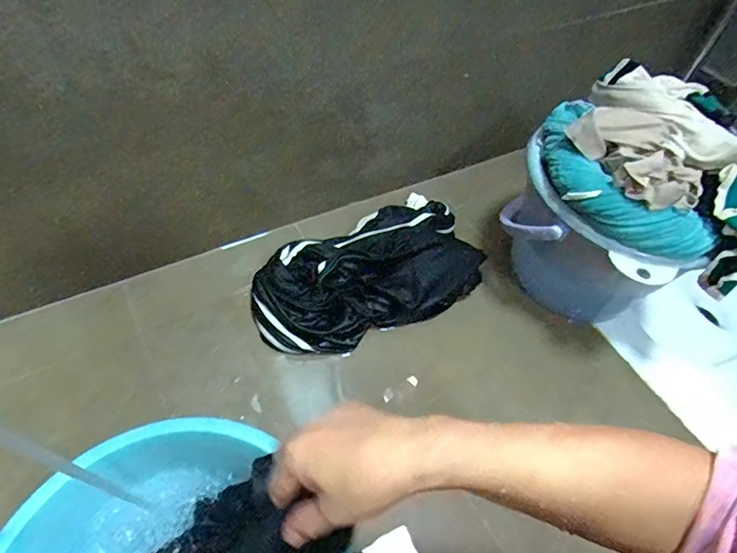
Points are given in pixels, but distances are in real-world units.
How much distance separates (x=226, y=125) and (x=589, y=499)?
2.420ft

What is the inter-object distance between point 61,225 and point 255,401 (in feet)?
1.374

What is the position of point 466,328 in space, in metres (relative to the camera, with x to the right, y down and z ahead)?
(0.155, 0.082, 0.769)

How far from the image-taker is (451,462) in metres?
0.291

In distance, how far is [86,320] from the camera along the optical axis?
756mm

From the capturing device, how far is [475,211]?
3.098 ft

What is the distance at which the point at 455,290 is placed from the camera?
78.5cm

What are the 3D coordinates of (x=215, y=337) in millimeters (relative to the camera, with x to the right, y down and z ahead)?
(-235, 94, 743)

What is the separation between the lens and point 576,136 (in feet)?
1.965

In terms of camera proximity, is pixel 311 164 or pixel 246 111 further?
pixel 311 164

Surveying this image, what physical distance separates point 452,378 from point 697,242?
15.20 inches

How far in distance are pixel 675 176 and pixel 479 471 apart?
441mm

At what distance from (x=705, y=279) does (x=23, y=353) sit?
3.067 ft

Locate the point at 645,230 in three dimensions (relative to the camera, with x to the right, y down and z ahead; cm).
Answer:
(32.8, -5.4, 57.4)

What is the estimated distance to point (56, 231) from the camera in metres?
0.761

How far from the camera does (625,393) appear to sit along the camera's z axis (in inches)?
28.46

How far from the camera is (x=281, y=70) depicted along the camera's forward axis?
0.742 metres

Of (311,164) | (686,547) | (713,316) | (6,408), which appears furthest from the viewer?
(713,316)

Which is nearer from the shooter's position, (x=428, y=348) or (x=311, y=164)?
(x=428, y=348)

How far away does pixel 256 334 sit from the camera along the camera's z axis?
74.0cm

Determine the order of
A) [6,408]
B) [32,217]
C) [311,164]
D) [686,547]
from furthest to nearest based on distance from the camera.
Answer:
[311,164] → [32,217] → [6,408] → [686,547]

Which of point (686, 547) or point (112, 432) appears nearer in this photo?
point (686, 547)

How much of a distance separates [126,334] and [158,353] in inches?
2.52
